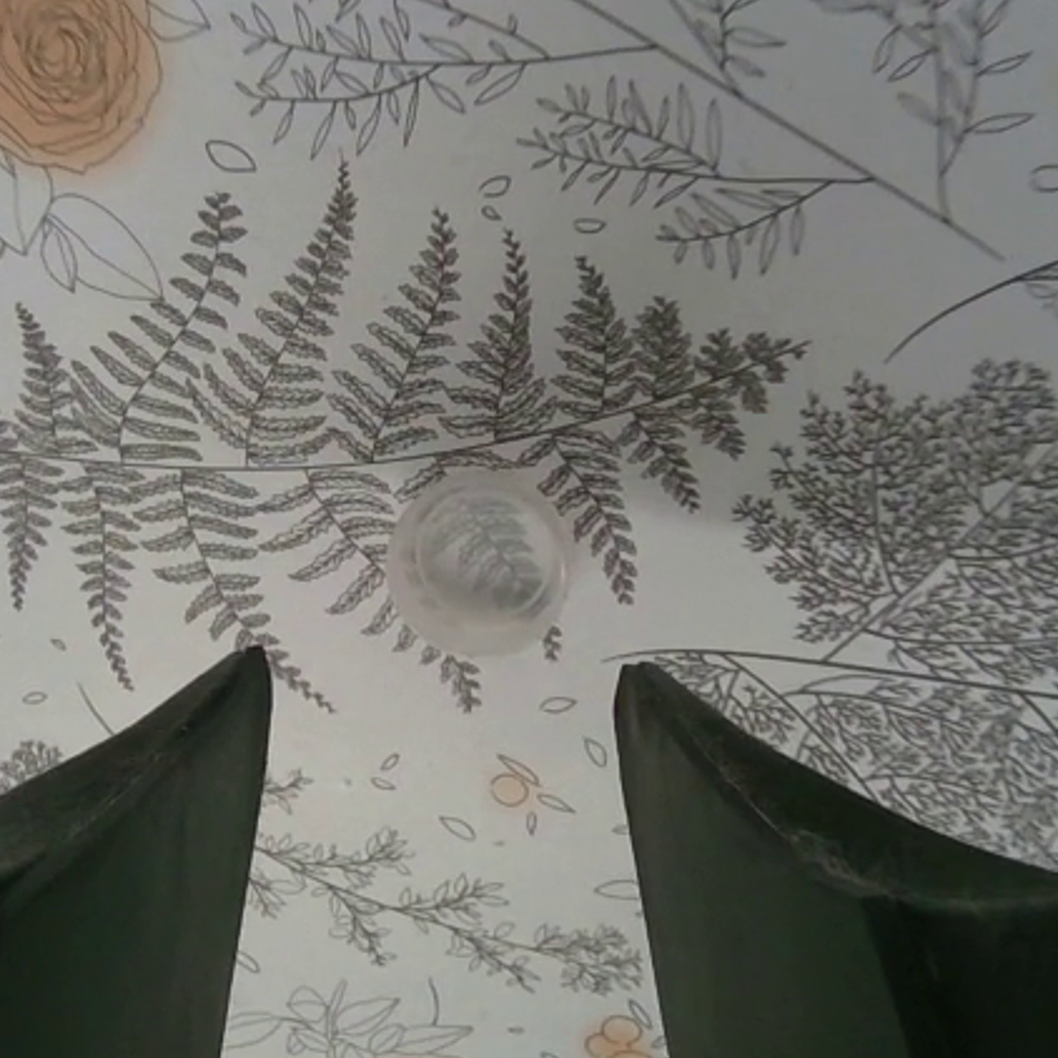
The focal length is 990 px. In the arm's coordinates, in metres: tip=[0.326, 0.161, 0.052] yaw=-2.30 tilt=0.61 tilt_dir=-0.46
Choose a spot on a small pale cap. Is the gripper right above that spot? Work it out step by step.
Small pale cap: pixel (477, 567)
Where the gripper would land: (482, 595)
Gap right in the picture ≈ -0.001 m
Gap up in the picture ≈ 0.004 m
Picture right, in the arm's axes = (cos(yaw), sin(yaw)) = (cos(-2.30), sin(-2.30)) = (-0.666, -0.746)
Picture up, in the arm's axes = (-sin(yaw), cos(yaw)) = (0.746, -0.666)
Move = gap right × picture right + gap up × picture up = -0.001 × (-0.666, -0.746) + 0.004 × (0.746, -0.666) = (0.004, -0.002) m
Target = tip + move = (0.326, 0.161) + (0.004, -0.002) = (0.330, 0.159) m
Distance to move = √(0.004² + (-0.002)²) = 0.004 m
Lined up (within 0.02 m)? 0.004 < 0.02, so yes
